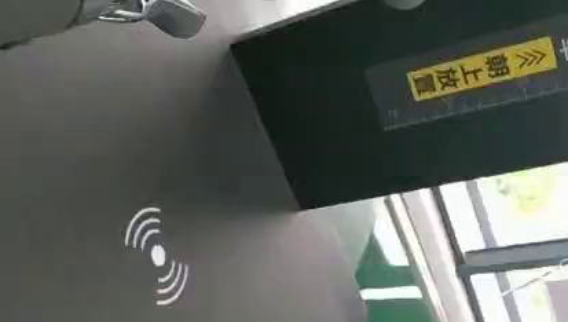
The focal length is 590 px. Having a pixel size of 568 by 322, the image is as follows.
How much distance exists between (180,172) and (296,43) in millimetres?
133

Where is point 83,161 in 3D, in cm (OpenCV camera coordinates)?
(-10.4, 0.0, 30.5)

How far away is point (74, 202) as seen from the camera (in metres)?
0.29

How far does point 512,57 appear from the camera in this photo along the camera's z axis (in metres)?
0.37

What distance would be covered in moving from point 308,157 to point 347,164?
1.25 inches

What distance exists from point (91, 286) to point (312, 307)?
233 mm

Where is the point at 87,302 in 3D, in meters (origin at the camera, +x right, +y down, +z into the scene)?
(-0.094, 0.067, 0.283)

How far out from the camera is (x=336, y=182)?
18.43 inches

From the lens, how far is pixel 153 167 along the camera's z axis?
353mm

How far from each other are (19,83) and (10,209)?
2.54 inches

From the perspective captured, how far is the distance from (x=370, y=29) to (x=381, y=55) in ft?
0.07

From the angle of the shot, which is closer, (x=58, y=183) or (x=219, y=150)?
(x=58, y=183)

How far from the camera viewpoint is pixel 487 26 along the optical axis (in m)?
0.37

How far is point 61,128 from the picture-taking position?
296 millimetres

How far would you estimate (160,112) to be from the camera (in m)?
0.37

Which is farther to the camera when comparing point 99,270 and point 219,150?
point 219,150

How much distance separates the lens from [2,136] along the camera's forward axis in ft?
0.86

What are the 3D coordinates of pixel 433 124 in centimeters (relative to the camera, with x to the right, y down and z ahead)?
(10.5, -2.6, 41.5)

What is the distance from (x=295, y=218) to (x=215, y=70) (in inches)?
5.48

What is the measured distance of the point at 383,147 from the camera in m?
0.44

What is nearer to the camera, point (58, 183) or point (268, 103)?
point (58, 183)
